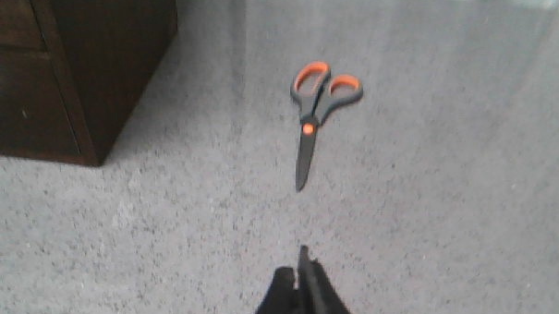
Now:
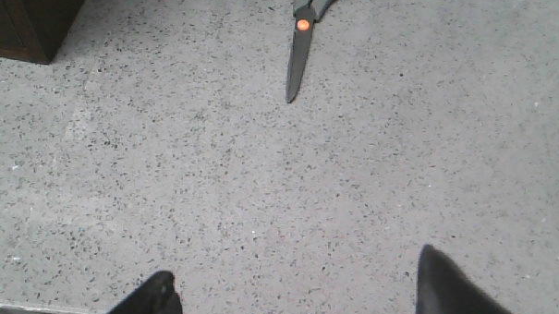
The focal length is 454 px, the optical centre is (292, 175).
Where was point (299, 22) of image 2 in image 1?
[305, 127]
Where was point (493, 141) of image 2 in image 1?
[478, 218]
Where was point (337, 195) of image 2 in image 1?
[343, 267]
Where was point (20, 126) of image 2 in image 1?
[75, 217]
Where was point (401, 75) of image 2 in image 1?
[393, 166]
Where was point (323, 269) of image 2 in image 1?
out of view
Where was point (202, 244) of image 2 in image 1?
[226, 311]
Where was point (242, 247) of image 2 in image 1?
hidden
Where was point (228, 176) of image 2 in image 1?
[248, 253]
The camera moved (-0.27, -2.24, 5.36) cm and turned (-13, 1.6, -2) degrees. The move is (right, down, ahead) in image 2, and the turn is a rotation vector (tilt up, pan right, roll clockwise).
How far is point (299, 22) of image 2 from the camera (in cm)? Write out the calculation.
Match in image 1: (305, 127)
Lens distortion: small
Without the rotation = (305, 127) rotated by (13, -1.6, 2) degrees = (296, 19)
Parallax in x = 296 − 299 = -3 px, too small to triangulate
Depth ≈ 38.1 cm
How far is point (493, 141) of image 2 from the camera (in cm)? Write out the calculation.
Match in image 1: (478, 218)
Lens distortion: small
Without the rotation = (478, 218) rotated by (13, -1.6, 2) degrees = (464, 121)
Parallax in x = 464 − 493 = -29 px
Pixels from centre = 464 − 292 = 172 px
Depth = (focal length × move right − pixels from centre × move ahead) ÷ parallax = (454 × (-0.27) − 172 × 5.36) ÷ (-29) = (-122.58 − 921.92) ÷ (-29) = -1044.5 ÷ (-29) = 36.0 cm
